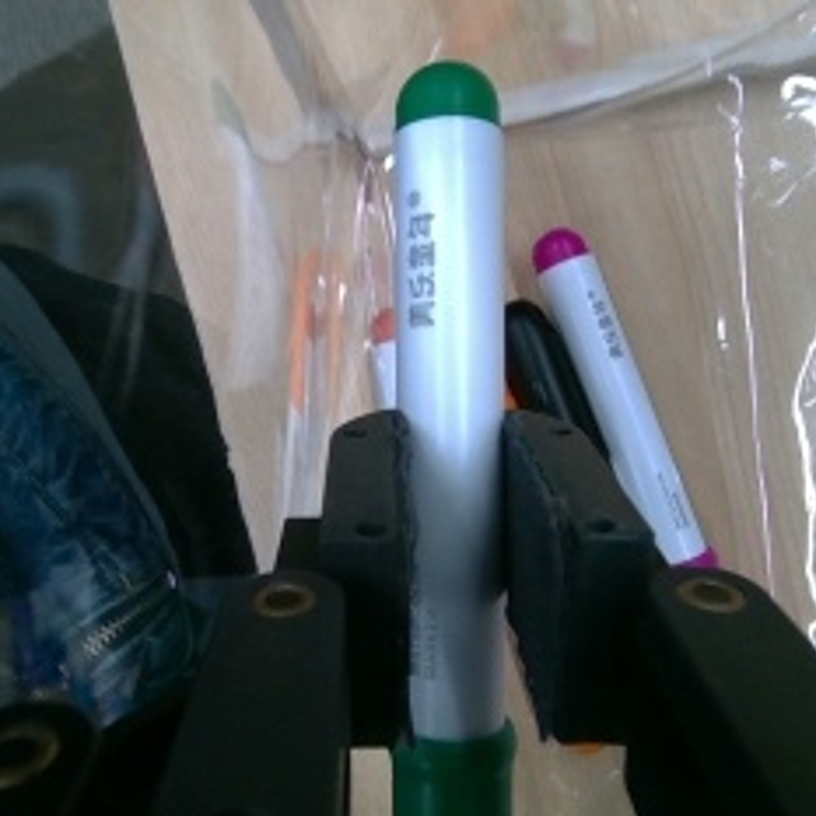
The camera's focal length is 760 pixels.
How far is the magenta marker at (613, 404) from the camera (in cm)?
19.0
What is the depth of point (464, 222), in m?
0.090
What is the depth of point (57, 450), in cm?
27.2
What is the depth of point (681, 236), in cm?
20.2
